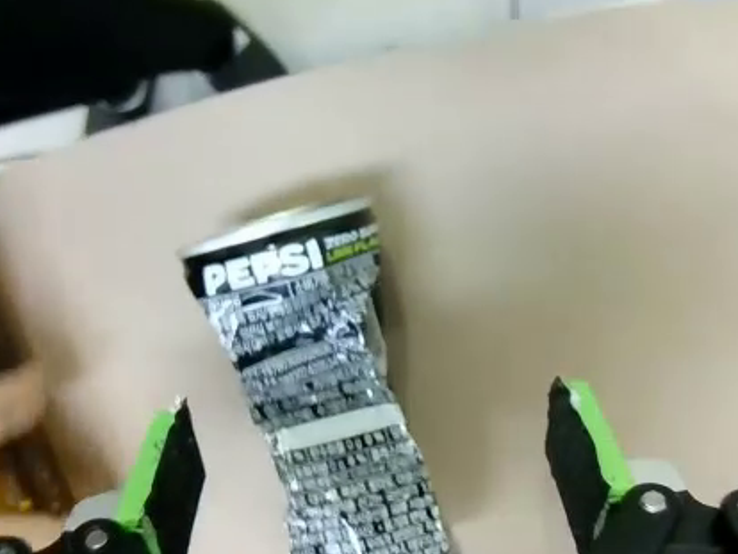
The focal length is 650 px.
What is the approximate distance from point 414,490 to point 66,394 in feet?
0.44

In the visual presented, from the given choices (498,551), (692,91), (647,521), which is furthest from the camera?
(498,551)

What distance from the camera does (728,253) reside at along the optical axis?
6.76 inches

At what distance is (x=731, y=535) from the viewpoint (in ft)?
0.28

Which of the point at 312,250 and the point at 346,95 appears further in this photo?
the point at 346,95

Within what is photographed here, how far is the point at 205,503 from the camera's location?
21.6 cm

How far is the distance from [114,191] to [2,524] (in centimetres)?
12.1

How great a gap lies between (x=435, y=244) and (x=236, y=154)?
6.5cm

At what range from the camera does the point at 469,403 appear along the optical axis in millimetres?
193

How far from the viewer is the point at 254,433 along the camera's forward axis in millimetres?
207

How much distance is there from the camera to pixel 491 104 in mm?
174

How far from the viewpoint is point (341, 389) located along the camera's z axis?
15.4 cm

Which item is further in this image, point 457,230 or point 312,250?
point 457,230

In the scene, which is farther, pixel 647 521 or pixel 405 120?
pixel 405 120

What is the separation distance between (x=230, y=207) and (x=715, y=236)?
0.14 meters

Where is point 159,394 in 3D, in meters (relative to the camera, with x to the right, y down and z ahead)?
(-0.071, 0.040, 0.210)

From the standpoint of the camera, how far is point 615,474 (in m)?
0.10

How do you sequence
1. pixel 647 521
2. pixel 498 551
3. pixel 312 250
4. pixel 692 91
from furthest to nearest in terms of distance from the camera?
pixel 498 551
pixel 692 91
pixel 312 250
pixel 647 521

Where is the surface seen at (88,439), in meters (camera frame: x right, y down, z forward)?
(-0.103, 0.060, 0.219)

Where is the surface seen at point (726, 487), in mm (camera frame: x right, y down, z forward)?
(119, 70, 186)

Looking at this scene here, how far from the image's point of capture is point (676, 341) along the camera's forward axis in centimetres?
17.9

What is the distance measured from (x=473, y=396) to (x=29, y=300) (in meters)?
0.16

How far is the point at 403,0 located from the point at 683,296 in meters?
0.91
